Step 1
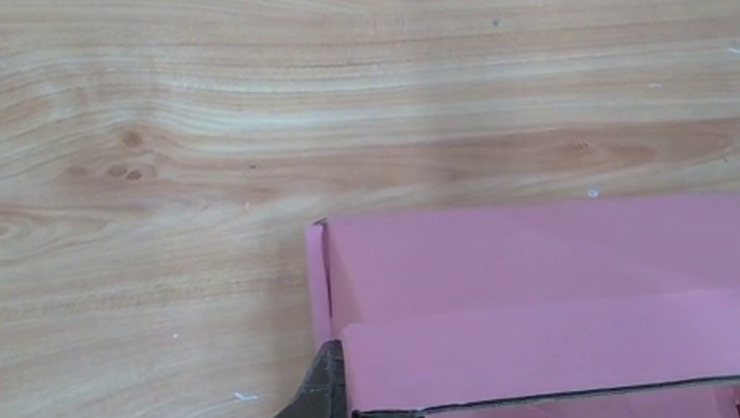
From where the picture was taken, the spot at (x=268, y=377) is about 7.7in away.
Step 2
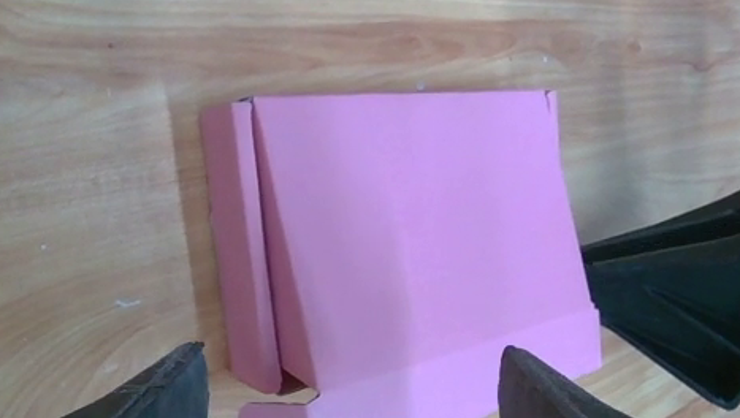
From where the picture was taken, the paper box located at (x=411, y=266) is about 7.9in away.
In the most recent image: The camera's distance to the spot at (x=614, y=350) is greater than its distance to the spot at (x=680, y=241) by 2.3in.
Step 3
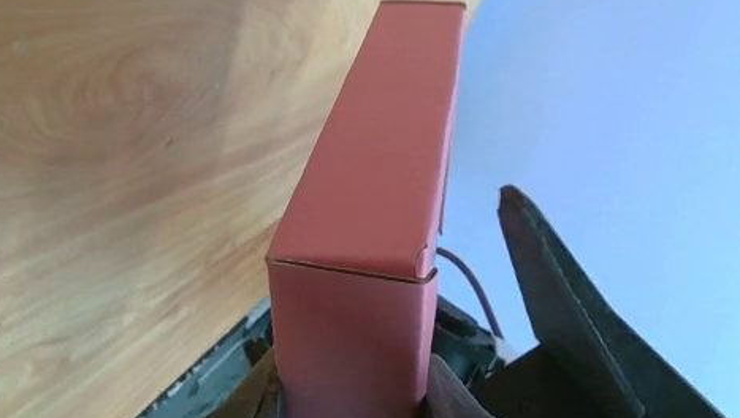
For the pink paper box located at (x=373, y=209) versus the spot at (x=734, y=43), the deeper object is the spot at (x=734, y=43).
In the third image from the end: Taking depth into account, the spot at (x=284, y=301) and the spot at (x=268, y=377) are 0.9in apart.
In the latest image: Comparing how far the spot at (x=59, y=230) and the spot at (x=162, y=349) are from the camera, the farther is the spot at (x=162, y=349).
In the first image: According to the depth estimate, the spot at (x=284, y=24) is 8.9in from the camera.
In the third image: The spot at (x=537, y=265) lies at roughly 7.6in from the camera.
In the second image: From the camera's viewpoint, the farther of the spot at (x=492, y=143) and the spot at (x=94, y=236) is the spot at (x=492, y=143).
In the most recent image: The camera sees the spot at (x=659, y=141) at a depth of 28.7in.
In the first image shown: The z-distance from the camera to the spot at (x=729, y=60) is 9.5in.
